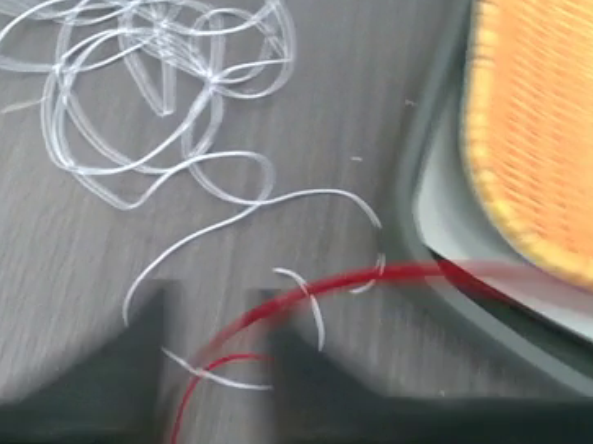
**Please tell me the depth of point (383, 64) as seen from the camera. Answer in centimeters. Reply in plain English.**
The estimated depth of point (383, 64) from the camera is 40.3 centimeters.

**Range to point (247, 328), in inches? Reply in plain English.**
In camera coordinates, point (247, 328) has a depth of 12.9 inches.

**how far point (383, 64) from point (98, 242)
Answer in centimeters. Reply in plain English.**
Straight-line distance, point (383, 64) to point (98, 242): 20.6 centimeters.

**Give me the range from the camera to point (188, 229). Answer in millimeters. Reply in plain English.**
In this image, the depth of point (188, 229) is roughly 332 millimeters.

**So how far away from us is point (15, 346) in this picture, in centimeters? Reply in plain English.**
In this image, the depth of point (15, 346) is roughly 28.7 centimeters.

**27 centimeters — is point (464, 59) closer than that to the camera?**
no

